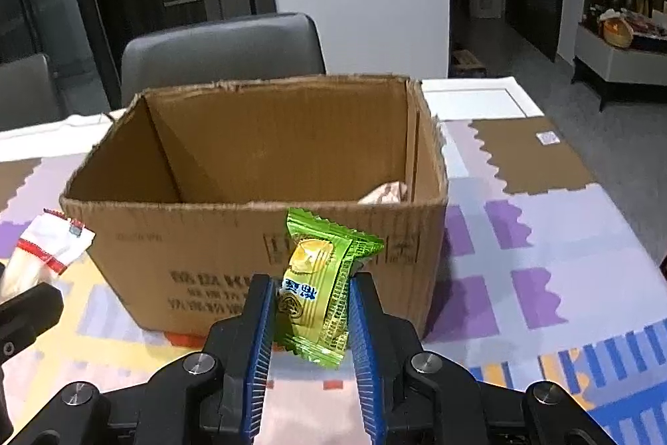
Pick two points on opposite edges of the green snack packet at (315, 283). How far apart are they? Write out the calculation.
True size ≈ 4.2 cm
Opposite edges: (290, 352), (338, 223)
Apparent size = sqrt((338 - 290)^2 + (352 - 223)^2) = 138 px
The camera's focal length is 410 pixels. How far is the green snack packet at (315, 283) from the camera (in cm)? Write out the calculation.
Distance = focal length * true size / apparent size = 410 * 4.2 / 138 = 12.5 cm
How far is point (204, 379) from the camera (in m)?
0.070
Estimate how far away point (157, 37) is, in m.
0.684
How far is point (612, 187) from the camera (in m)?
1.392
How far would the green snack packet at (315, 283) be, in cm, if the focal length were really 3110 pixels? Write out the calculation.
Distance = focal length * true size / apparent size = 3110 * 4.2 / 138 = 94.7 cm
